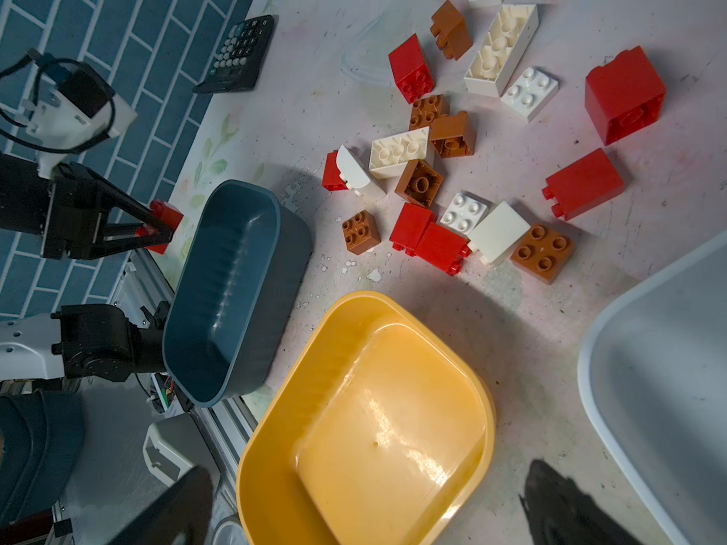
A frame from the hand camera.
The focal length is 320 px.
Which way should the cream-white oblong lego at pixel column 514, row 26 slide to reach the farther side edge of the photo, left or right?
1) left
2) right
1
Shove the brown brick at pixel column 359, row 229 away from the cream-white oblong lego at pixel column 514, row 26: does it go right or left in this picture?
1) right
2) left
2
